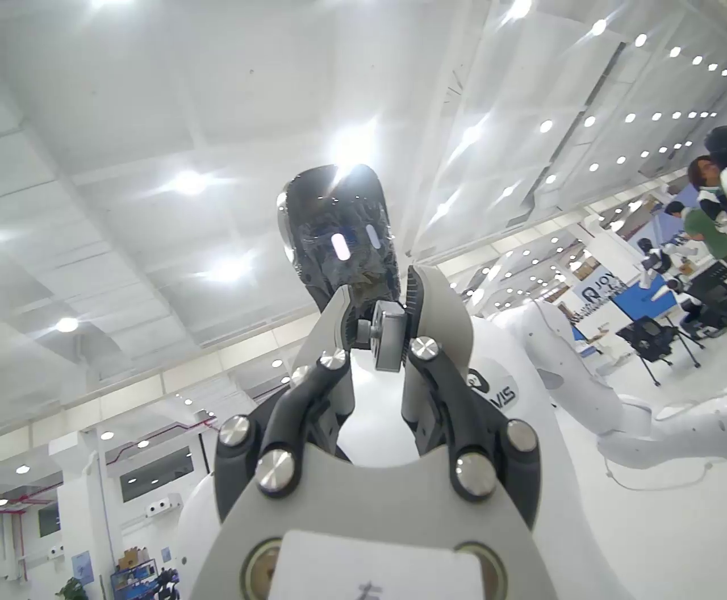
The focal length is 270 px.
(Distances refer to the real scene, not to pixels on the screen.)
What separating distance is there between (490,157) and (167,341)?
6.698m

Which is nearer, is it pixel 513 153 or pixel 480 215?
pixel 513 153

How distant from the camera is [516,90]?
13.567 feet

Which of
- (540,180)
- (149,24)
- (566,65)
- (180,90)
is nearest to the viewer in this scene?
(149,24)

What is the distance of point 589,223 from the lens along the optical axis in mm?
6293

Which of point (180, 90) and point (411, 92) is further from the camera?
point (411, 92)

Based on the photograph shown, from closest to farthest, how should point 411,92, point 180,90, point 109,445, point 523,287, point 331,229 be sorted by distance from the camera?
point 331,229
point 180,90
point 411,92
point 109,445
point 523,287

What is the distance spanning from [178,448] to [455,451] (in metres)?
7.325

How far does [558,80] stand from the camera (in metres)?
4.279

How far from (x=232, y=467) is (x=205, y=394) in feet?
20.675

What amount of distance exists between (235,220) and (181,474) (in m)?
5.195

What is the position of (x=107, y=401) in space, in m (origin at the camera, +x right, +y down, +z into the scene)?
(-4.415, 1.950, 4.158)

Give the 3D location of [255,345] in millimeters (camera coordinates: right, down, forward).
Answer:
(-2268, 1173, 5307)

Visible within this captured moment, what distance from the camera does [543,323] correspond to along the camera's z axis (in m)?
0.435

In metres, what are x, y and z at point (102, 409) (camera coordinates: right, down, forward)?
(-4.446, 2.048, 4.081)

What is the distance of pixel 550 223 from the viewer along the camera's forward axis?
22.012 ft

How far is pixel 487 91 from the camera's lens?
12.972 ft

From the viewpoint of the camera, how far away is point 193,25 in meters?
2.286

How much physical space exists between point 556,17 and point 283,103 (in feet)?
13.034

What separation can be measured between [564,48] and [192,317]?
7.455 m

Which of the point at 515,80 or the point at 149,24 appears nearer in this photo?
the point at 149,24

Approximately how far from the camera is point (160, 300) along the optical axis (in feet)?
13.151

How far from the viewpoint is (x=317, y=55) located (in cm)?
287.2
